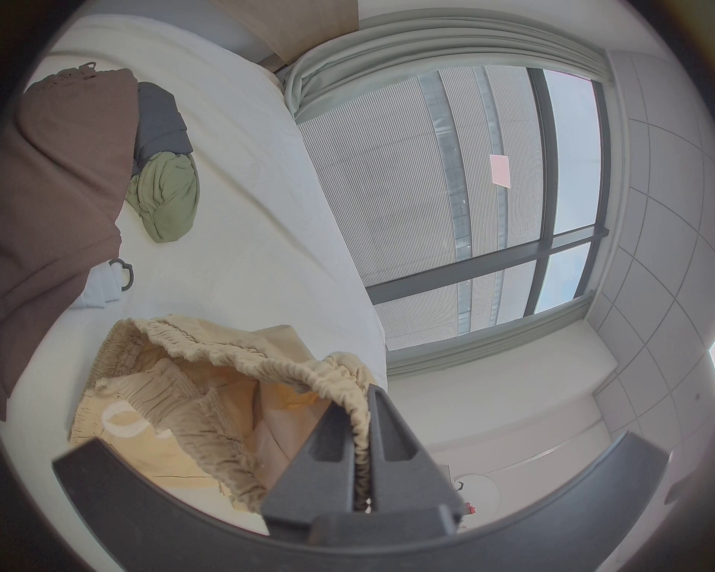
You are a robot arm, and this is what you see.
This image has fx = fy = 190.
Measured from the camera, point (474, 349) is 1.745 m away.
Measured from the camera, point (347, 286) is 0.982 m away.
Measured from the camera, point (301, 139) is 0.831 m away.
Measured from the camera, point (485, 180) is 1.045 m away.
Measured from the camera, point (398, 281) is 1.541 m away.
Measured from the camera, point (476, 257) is 1.408 m away.
